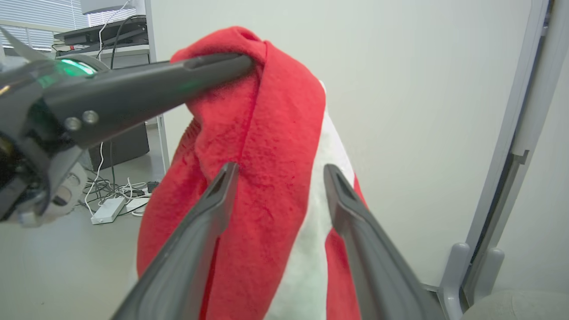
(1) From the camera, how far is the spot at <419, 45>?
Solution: 47.0 centimeters
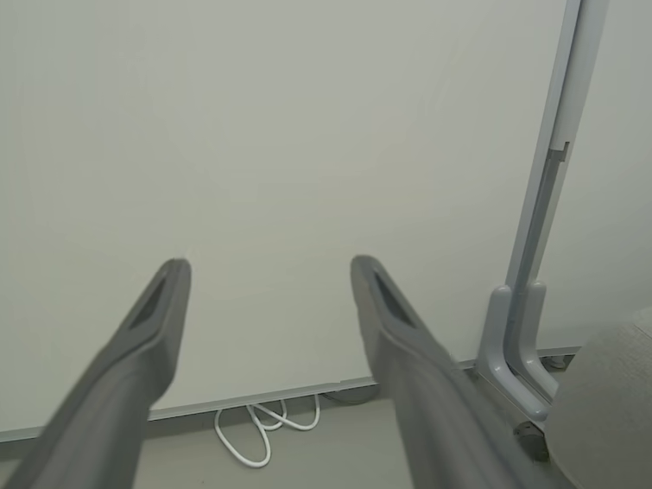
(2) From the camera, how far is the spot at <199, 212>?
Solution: 58.7 centimeters
